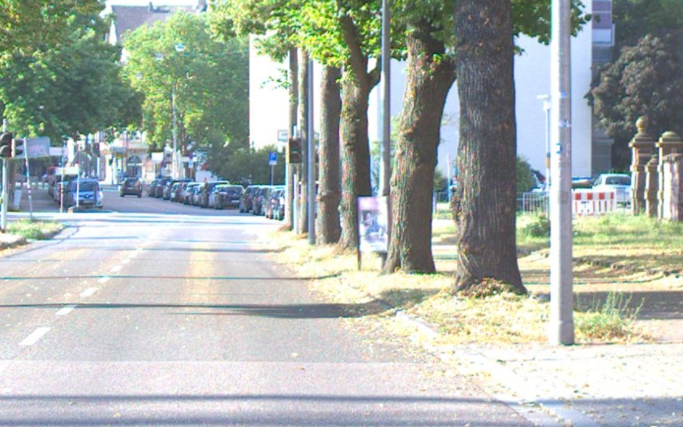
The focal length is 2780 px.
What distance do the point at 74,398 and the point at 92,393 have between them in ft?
1.95

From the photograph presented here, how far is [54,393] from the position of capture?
56.7 ft

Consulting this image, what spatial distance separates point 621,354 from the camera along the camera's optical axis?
807 inches

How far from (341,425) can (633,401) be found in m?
2.40

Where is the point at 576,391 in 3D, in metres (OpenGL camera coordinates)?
(1.46, -1.10, -17.43)

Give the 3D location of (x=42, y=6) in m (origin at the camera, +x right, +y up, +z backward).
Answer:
(-7.43, 5.12, -68.85)

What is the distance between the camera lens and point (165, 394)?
17103mm

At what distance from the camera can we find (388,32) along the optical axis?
49.9m

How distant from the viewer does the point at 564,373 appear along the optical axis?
19.1 m

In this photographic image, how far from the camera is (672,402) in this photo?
1646 cm

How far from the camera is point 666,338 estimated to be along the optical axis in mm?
22456

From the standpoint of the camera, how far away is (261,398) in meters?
16.7

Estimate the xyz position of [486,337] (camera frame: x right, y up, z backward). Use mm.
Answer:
(1210, -1030, -23365)

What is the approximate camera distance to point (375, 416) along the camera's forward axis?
1548 centimetres

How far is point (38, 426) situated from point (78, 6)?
56.7 meters
